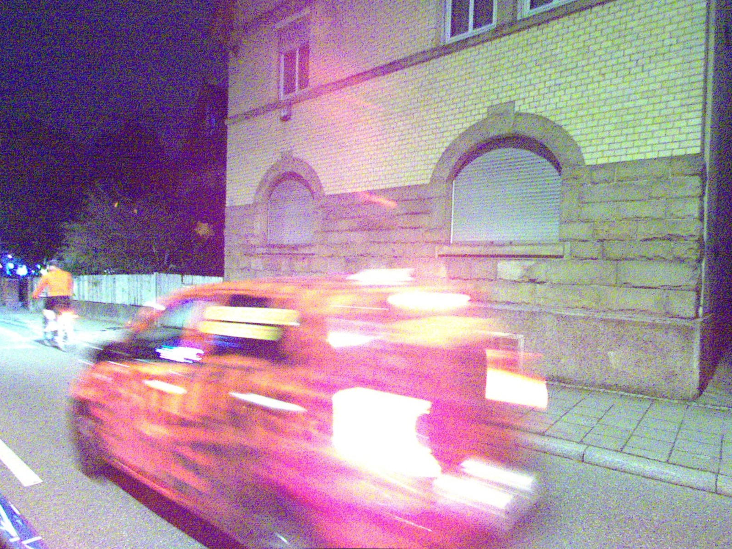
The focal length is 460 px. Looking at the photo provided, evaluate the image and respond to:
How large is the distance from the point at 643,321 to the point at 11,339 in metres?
14.1

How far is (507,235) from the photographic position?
21.7 ft

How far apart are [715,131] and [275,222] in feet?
25.1

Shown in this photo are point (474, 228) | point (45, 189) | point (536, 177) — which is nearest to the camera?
point (536, 177)

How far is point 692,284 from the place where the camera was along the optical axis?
505 cm

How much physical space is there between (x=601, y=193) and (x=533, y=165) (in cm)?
106

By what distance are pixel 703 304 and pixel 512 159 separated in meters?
2.94

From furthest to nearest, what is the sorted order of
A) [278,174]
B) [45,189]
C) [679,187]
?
[45,189], [278,174], [679,187]

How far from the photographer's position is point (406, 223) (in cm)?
747

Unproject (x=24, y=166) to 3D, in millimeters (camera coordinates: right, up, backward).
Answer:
(-21046, 6476, -27664)

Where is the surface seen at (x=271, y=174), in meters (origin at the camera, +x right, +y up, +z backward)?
(-2.03, 2.07, -9.71)

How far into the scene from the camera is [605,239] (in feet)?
18.4

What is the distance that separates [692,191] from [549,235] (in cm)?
164

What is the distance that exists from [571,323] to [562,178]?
188 cm

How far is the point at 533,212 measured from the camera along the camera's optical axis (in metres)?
6.38

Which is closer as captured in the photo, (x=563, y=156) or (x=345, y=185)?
(x=563, y=156)

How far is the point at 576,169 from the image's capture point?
19.0ft

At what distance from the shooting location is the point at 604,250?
5.58 metres

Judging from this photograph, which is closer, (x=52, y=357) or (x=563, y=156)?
(x=563, y=156)

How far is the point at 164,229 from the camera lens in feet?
57.4

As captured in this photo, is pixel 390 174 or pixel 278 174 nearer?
pixel 390 174

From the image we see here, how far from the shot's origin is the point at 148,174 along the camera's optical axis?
39215 millimetres

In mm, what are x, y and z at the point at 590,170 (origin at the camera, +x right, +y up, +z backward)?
(2766, 1243, -5682)
